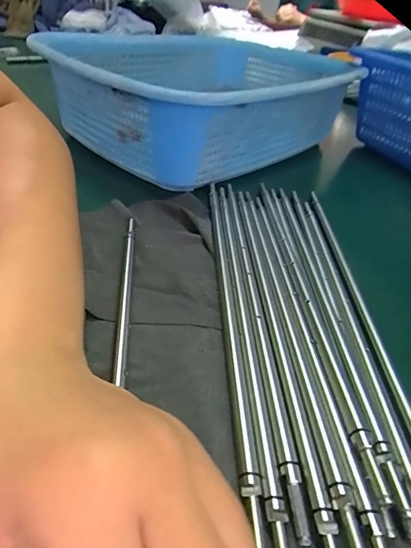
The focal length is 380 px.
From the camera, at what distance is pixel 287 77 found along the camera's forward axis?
0.472 metres

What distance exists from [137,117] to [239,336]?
0.639 feet

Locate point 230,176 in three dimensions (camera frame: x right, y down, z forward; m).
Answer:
(0.024, -0.093, 0.365)

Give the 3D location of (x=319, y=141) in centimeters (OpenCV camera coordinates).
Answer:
(14.2, -16.5, 47.6)

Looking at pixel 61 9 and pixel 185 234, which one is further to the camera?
pixel 61 9

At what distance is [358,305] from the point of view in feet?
0.758

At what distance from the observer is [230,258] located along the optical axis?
0.256 metres

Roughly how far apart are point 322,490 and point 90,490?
9.8cm

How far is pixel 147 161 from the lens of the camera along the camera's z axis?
12.88 inches

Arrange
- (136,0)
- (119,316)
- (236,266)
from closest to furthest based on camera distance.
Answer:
1. (119,316)
2. (236,266)
3. (136,0)

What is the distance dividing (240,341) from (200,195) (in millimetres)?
168

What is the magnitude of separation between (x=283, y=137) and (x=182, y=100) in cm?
15.6

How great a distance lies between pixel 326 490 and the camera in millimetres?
144

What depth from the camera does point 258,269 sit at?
24.8 cm

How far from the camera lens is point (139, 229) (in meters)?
0.271

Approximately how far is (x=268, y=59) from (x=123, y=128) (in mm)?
265

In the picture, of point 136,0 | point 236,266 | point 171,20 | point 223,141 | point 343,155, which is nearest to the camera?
point 236,266

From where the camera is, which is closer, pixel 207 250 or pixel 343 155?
pixel 207 250

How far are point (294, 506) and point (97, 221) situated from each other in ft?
0.707

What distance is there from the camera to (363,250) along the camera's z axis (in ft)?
1.796

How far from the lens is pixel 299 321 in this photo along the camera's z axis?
0.697 ft

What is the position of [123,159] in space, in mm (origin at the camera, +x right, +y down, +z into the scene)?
(-75, -105, 349)

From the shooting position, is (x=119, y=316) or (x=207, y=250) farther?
(x=207, y=250)
